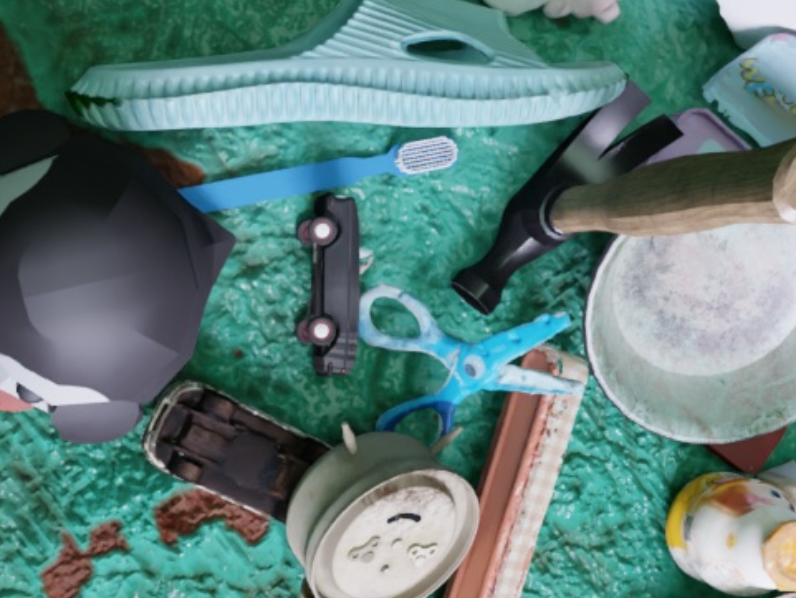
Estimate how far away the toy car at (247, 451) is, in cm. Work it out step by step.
Opposite edges: (154, 413), (298, 484)
Physical size: about 8.1 cm
Size in pixels = sqrt((298 - 154)^2 + (484 - 413)^2) = 161 px
Focal length: about 1520 px
Depth = focal length * physical size / size in pixels = 1520 * 8.1 / 161 = 76.5 cm
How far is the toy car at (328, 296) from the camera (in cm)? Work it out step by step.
Opposite edges: (329, 192), (327, 377)
Physical size: about 9.3 cm
Size in pixels = sqrt((329 - 327)^2 + (377 - 192)^2) = 185 px
Depth = focal length * physical size / size in pixels = 1520 * 9.3 / 185 = 76.4 cm
